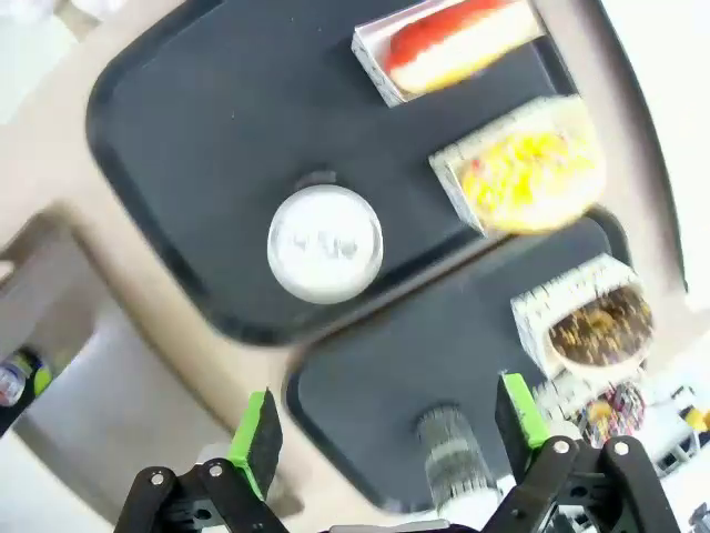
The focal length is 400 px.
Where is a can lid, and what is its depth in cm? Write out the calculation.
Pixel: (326, 243)
Edges: (325, 184), (325, 304)
Span in pixels = 304 − 184 = 120 px
True span ≈ 5.4 cm
Depth = focal length × true span / span in pixels = 400 × 5.4 / 120 = 18.0 cm
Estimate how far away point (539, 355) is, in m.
0.297
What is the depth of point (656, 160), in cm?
28.6
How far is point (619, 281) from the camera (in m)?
0.277
